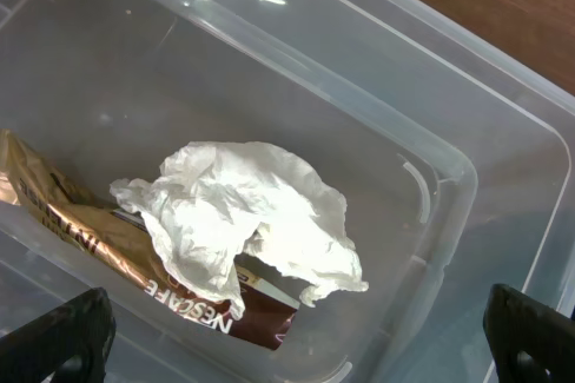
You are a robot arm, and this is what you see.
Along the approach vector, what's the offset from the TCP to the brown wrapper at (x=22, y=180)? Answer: 3.7 in
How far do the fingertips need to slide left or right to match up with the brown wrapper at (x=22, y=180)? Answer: 5.4 in left
